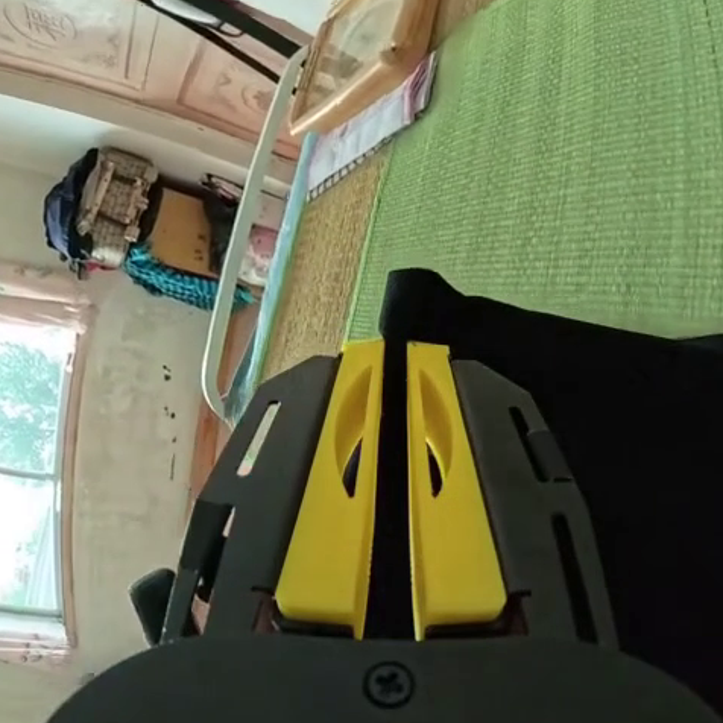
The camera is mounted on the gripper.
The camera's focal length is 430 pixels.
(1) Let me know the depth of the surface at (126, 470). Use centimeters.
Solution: That's 306.0cm.
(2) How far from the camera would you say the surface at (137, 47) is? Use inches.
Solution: It's about 50.3in away.
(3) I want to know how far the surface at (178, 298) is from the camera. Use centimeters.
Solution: It's about 289.7cm away.
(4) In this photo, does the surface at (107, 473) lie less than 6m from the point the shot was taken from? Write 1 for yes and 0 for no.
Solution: 1
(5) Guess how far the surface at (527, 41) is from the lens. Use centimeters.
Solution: 44.1cm.
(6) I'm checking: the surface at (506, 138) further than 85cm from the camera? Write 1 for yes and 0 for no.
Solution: 0
